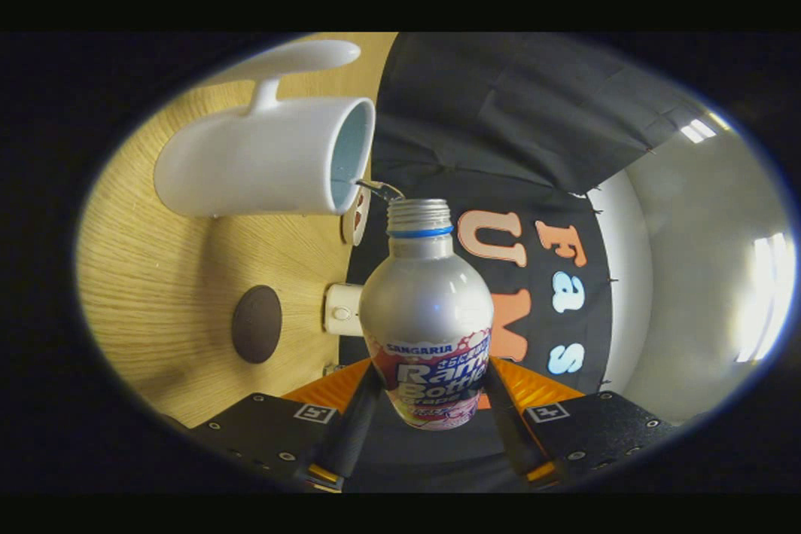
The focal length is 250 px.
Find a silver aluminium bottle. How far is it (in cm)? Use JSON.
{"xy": [424, 301], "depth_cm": 9.4}
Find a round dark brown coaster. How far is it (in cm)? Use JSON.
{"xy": [257, 320], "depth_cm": 18.9}
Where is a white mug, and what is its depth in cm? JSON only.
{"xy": [266, 158], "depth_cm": 8.5}
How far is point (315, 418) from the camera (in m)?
0.07
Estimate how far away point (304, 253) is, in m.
0.33
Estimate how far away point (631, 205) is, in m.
1.34
